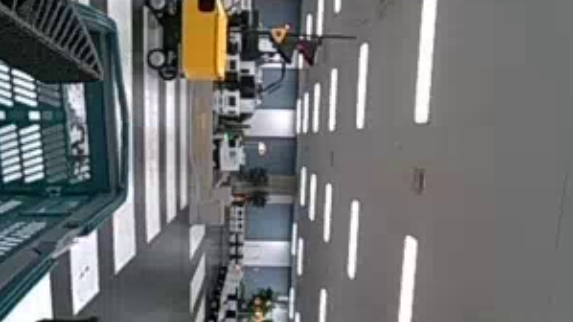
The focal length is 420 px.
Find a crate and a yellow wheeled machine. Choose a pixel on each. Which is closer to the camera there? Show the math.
Crate: at (22, 173), depth ≈ 47.1 cm
Yellow wheeled machine: at (192, 18), depth ≈ 386.8 cm
Compare the depths: 47.1 < 386.8
Answer: crate
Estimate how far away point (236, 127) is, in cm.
1015.9
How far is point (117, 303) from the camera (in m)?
3.257
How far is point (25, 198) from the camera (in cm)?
46.8
